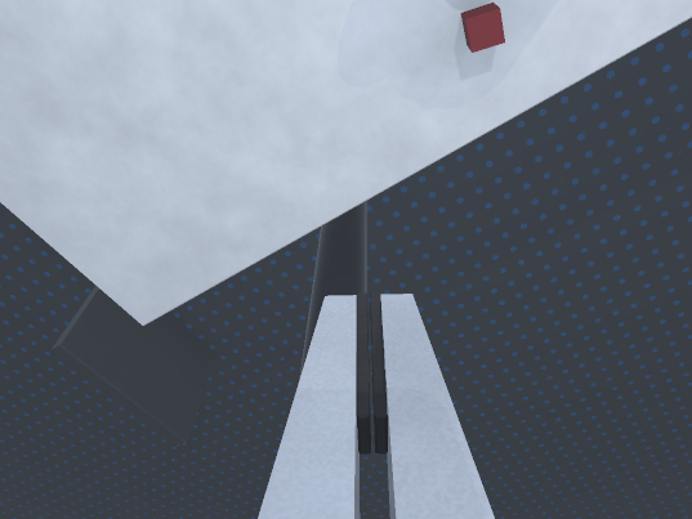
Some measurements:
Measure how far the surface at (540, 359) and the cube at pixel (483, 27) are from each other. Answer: approximately 156 centimetres
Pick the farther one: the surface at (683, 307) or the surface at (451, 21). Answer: the surface at (683, 307)
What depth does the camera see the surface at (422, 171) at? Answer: approximately 138 centimetres
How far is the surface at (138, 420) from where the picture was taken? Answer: approximately 201 centimetres
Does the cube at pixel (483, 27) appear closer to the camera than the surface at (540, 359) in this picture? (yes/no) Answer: yes
